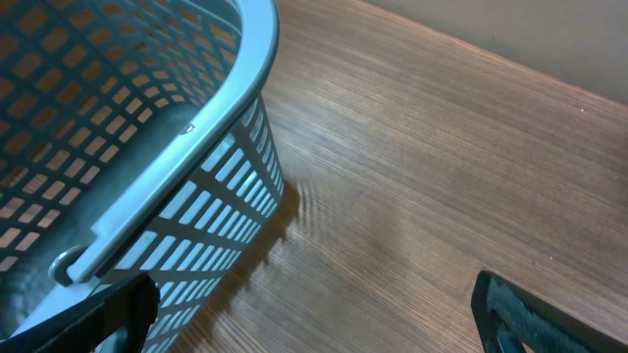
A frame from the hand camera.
For the fingertips to meet the grey basket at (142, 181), what sideways, vertical and forward/back shift is required? Answer: 0.077 meters to the left, 0.007 meters up, 0.057 meters forward
